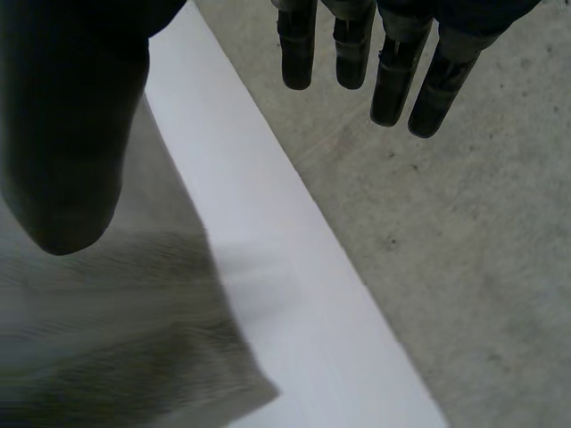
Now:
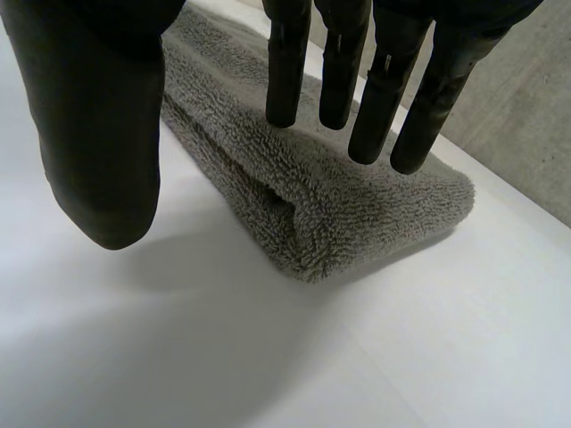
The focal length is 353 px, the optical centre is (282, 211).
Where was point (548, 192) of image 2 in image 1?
[344, 224]
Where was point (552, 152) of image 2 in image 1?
[355, 190]
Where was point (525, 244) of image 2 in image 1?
[270, 260]
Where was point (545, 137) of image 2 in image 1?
[354, 175]
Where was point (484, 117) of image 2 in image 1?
[317, 142]
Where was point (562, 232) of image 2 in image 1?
[335, 261]
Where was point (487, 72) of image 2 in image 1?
[329, 101]
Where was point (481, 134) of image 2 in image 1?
[311, 156]
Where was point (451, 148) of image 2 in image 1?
[280, 161]
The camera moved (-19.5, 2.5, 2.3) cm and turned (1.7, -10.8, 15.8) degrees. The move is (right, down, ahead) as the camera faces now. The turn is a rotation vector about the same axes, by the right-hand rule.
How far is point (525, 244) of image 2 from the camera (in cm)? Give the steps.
In image 1: (270, 260)
Lens distortion: small
Without the rotation = (270, 260) rotated by (-1.7, 10.8, -15.8) degrees = (352, 264)
Parallax in x = 352 − 525 = -173 px
Pixels from centre = 352 − 282 = 70 px
Depth = (focal length × move right − pixels from centre × move ahead) / parallax = (353 × (-19.5) − 70 × 2.3) / (-173) = (-6883.5 − 161) / (-173) = -7044.5 / (-173) = 40.7 cm
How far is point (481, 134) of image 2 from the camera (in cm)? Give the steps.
In image 1: (311, 156)
Lens distortion: small
Without the rotation = (311, 156) rotated by (-1.7, 10.8, -15.8) degrees = (363, 150)
Parallax in x = 363 − 481 = -118 px
Pixels from centre = 363 − 282 = 81 px
Depth = (focal length × move right − pixels from centre × move ahead) / parallax = (353 × (-19.5) − 81 × 2.3) / (-118) = (-6883.5 − 186.3) / (-118) = -7069.8 / (-118) = 59.9 cm
